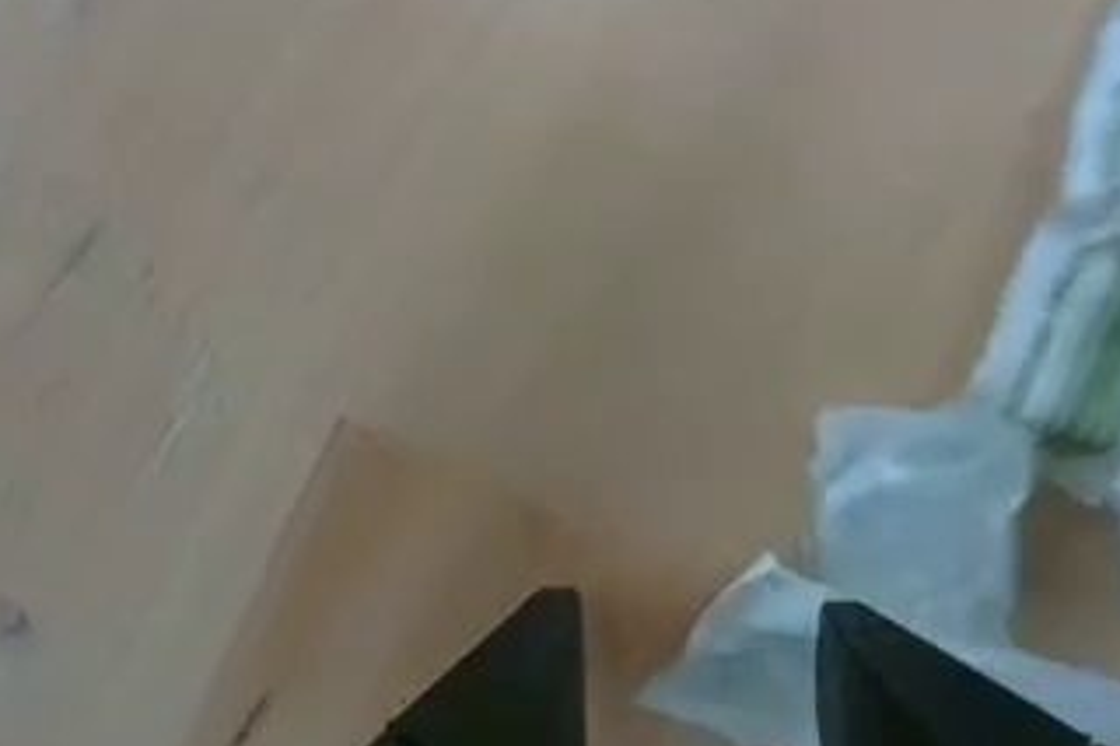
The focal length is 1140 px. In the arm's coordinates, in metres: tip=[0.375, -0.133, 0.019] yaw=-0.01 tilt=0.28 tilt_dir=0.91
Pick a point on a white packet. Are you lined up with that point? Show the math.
White packet: at (796, 667)
Where the gripper would land: (704, 630)
Gap right in the picture ≈ 0.009 m
Gap up in the picture ≈ -0.004 m
Picture right, in the arm's axes = (cos(yaw), sin(yaw)) = (cos(-0.01), sin(-0.01)) = (1.000, -0.010)
Picture up, in the arm's axes = (-sin(yaw), cos(yaw)) = (0.010, 1.000)
Move = gap right × picture right + gap up × picture up = 0.009 × (1.000, -0.010) + (-0.004) × (0.010, 1.000) = (0.009, -0.004) m
Goal = tip + move = (0.375, -0.133) + (0.009, -0.004) = (0.384, -0.137) m
Distance to move = √(0.009² + (-0.004)²) = 0.010 m
Lined up (within 0.02 m)? 0.010 < 0.02, so yes
